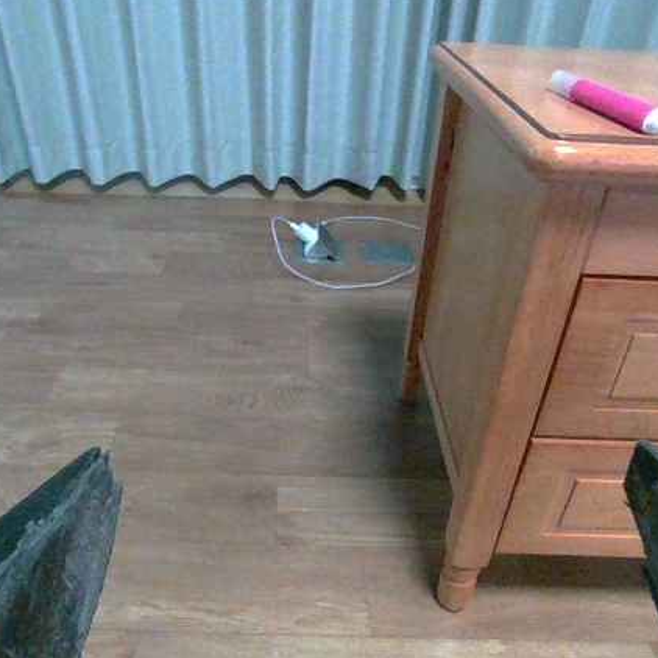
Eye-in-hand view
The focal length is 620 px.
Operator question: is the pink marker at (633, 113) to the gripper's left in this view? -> no
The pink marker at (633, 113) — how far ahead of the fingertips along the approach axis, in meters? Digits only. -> 0.332
